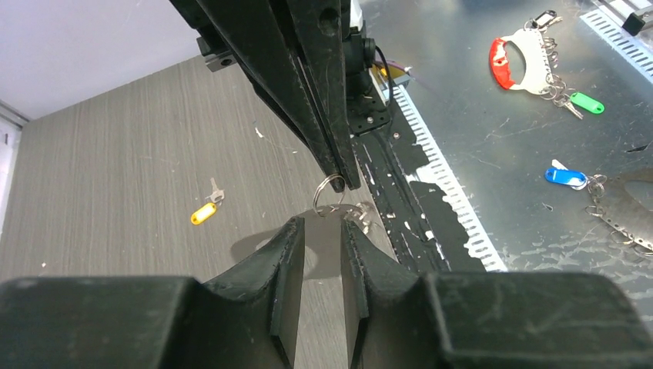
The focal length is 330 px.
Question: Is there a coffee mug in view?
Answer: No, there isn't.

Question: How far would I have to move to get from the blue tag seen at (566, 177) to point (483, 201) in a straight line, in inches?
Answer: About 4.6 inches apart.

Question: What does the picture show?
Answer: A dark robot gripper holds a metal ring above a wood-grain surface, with keys and coloured tags lying around on it and on a dark surface nearby.

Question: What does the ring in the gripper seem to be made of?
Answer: It seems to be made of metal.

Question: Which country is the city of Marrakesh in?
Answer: Morocco

